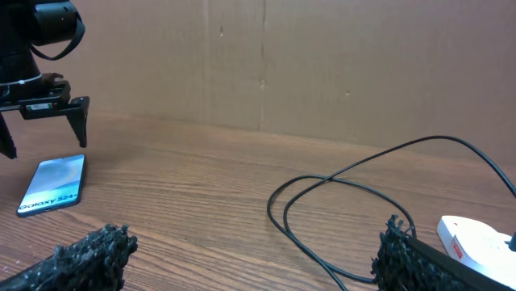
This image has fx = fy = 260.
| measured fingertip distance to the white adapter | 13 inches |
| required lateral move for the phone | left |
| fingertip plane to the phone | 10 inches |
